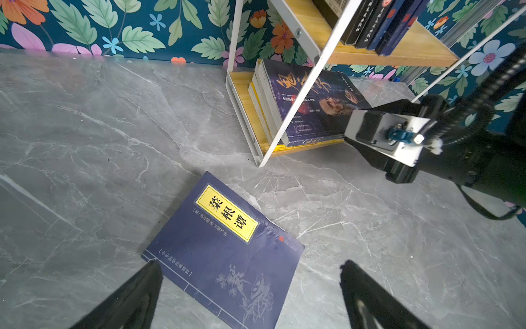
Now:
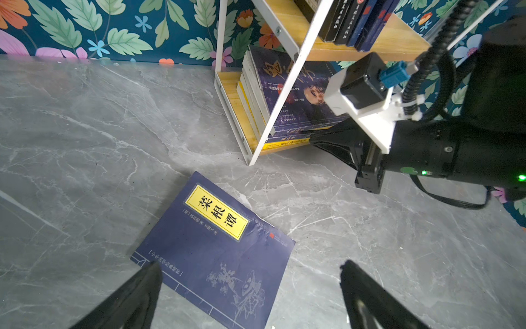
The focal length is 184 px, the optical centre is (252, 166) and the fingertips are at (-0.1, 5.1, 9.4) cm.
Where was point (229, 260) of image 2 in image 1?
[238, 262]
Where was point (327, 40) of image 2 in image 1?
[348, 43]
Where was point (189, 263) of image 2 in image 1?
[199, 263]
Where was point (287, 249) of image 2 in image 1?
[297, 253]
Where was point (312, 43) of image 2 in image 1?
[334, 46]
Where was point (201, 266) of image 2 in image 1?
[210, 267]
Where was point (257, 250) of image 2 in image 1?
[266, 253]
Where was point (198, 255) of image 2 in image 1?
[208, 255]
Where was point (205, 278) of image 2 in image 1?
[214, 279]
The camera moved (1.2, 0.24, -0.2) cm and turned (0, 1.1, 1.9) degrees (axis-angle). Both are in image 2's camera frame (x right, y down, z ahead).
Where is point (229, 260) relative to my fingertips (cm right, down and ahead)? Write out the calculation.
In image 1: (238, 262)
Lens distortion: small
With the camera's turn undone = (238, 262) rotated by (0, -1.1, -1.9) degrees = (238, 263)
Shift in x = 238 - 229 = 9 px, too small to triangulate
Depth by eye ~ 24.8 cm
Right of the camera ~ -3.1 cm
Down from the camera ~ 11.8 cm
Offset = (right, down, depth) - fingertips = (-3.1, 11.8, 24.8) - (-0.1, 5.1, 9.4) = (-3.0, 6.7, 15.4) cm
If I closed now, would that point be between the fingertips? no
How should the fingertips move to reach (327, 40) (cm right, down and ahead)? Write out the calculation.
In image 1: (348, 43)
Lens distortion: small, but non-square pixels can throw off triangulation
Depth by eye ~ 18.8 cm
Right of the camera ~ 7.7 cm
Down from the camera ~ -12.1 cm
Offset = (right, down, depth) - fingertips = (7.7, -12.1, 18.8) - (-0.1, 5.1, 9.4) = (7.8, -17.2, 9.4) cm
If I closed now, would that point be between the fingertips? no
